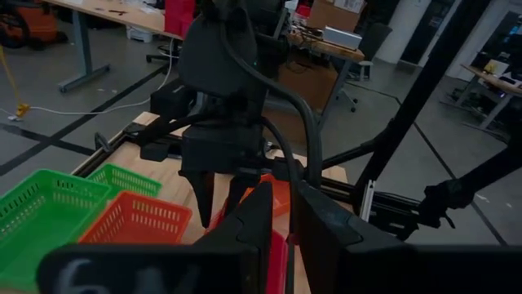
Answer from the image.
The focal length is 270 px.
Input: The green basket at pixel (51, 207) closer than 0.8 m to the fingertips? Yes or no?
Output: yes
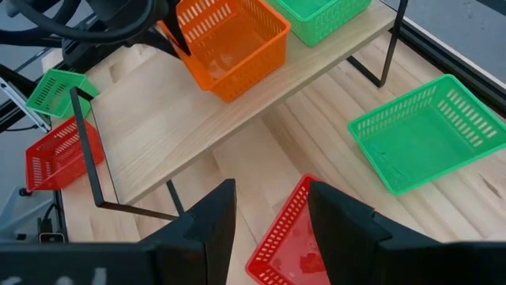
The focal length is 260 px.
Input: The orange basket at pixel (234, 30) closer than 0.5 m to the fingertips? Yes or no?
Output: yes
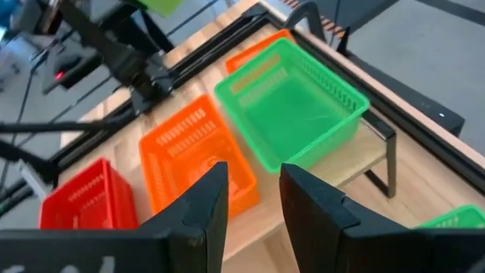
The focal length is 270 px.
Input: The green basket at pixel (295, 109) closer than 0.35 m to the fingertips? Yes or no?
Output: yes
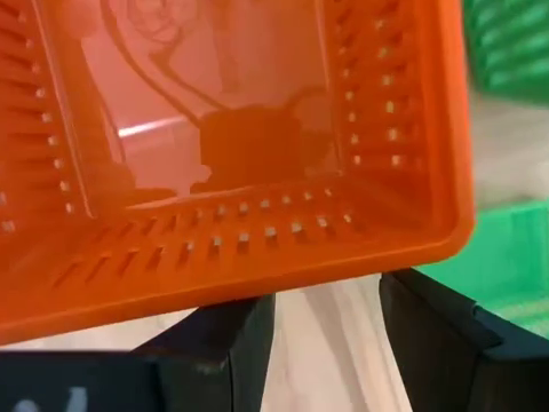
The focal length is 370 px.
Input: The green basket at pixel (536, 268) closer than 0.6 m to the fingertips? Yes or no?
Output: yes
